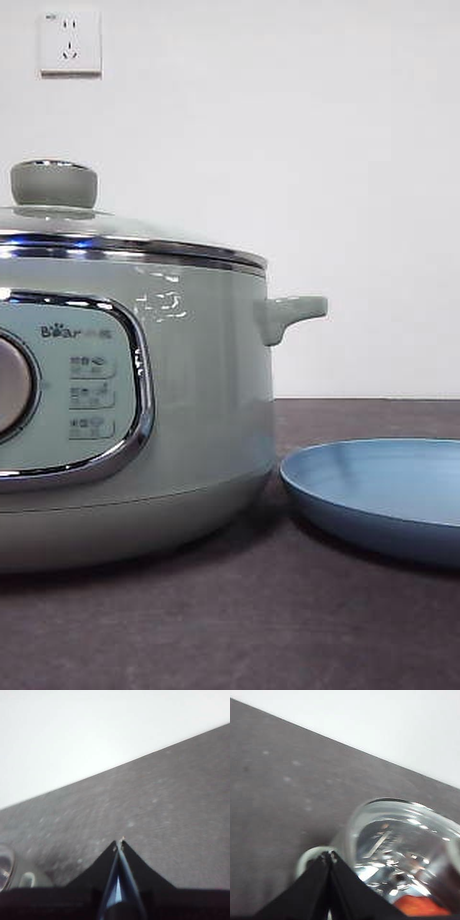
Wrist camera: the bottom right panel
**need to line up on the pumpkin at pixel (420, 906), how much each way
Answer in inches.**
3.4 in to the right, 4.6 in down

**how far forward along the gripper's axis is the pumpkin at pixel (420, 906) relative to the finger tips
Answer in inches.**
4.3 in

